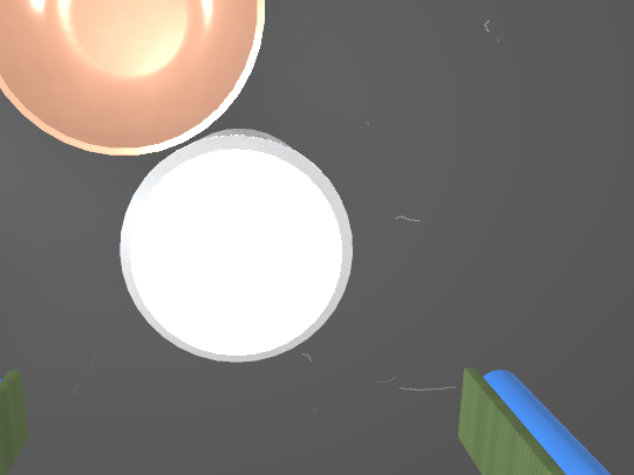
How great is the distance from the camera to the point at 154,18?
0.890 feet

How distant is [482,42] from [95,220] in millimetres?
200

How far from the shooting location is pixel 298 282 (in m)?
0.193

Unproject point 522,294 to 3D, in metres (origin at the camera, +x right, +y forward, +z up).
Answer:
(0.102, 0.321, -0.029)

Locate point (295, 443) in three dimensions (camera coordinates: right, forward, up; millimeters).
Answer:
(-12, 324, -110)

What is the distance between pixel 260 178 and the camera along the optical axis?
0.607 ft

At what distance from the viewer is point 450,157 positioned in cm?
30.3

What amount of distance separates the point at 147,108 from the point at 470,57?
0.495 feet

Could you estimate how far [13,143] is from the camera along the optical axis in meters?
0.278

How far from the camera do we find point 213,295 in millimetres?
190

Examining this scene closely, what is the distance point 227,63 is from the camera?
265 mm

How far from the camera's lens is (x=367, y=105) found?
0.294 metres
